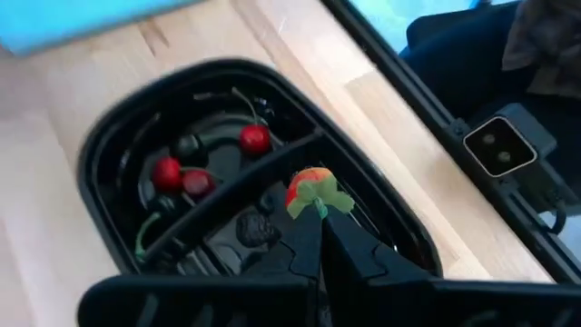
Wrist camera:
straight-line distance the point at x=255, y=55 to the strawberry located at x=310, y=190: 9 inches
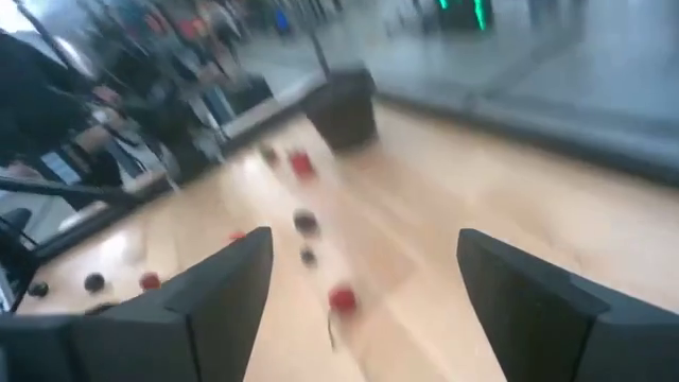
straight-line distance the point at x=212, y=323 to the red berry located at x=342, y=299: 10 inches
